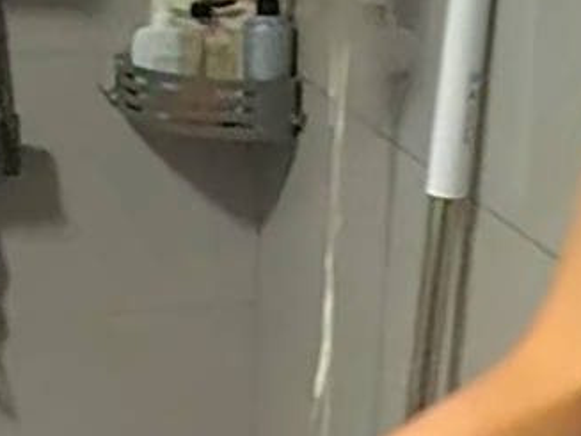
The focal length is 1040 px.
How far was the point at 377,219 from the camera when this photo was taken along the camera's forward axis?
1.023 meters

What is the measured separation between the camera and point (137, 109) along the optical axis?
55.08 inches

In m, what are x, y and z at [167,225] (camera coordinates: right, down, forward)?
(-0.179, 0.010, 1.524)

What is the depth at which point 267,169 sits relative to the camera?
141.9cm

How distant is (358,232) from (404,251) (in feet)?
0.198

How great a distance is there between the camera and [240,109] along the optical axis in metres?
1.337

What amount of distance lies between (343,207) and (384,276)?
0.114 metres

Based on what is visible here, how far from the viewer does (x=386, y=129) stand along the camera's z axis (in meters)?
0.982

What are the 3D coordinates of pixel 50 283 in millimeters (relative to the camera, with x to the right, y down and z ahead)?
(-350, 96, 1516)

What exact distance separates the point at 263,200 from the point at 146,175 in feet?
0.564

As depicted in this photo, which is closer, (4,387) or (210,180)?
(210,180)

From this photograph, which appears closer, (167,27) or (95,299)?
(167,27)

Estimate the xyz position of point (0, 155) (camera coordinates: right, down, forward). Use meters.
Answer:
(-0.363, -0.078, 1.298)

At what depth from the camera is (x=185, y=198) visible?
150.2 centimetres

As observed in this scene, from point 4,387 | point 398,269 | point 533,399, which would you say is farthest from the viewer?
point 4,387

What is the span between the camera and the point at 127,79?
1.378m

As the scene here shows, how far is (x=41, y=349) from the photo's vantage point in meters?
1.583

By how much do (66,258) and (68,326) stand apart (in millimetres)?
130

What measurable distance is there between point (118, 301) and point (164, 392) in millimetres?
217

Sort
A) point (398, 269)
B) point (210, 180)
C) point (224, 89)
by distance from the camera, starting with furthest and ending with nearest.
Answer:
point (210, 180)
point (224, 89)
point (398, 269)

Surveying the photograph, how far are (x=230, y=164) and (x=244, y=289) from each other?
0.271m

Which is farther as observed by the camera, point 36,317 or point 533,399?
point 36,317

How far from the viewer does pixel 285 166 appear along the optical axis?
1.410 m
